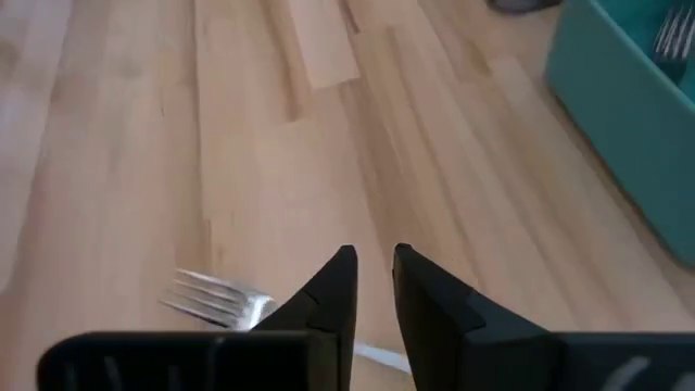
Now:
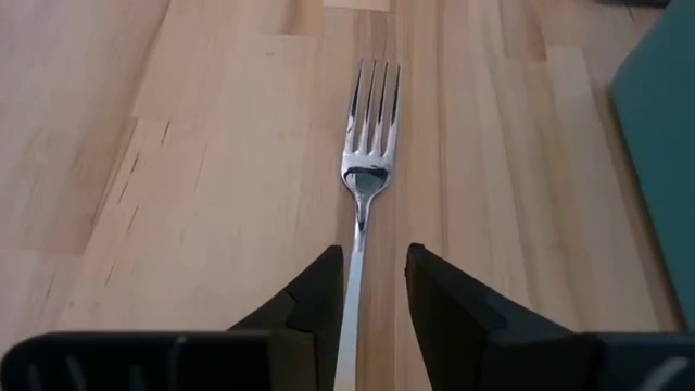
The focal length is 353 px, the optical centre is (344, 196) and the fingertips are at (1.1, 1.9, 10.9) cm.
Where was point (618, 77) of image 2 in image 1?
[548, 69]
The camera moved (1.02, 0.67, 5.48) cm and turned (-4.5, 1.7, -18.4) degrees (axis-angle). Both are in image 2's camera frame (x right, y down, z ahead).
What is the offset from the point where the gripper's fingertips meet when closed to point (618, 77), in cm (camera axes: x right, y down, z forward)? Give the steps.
Same point in image 1: (548, 69)
Lens distortion: small
Corrected for the turn = (548, 69) rotated by (4.5, -1.7, 18.4) degrees = (573, 111)
Parallax in x = 573 − 618 = -45 px
Pixels from centre = 573 − 344 = 229 px
Depth = (focal length × move right − pixels from centre × move ahead) / parallax = (353 × 1.02 − 229 × 5.48) / (-45) = (360.06 − 1254.92) / (-45) = -894.86 / (-45) = 19.9 cm
Right of the camera ≈ 15.7 cm
Down from the camera ≈ -6.7 cm
Offset = (right, down, depth) − fingertips = (15.7, -6.7, 19.9) − (1.1, 1.9, 10.9) = (14.6, -8.6, 9.0) cm
If I closed now, would that point be between the fingertips? no
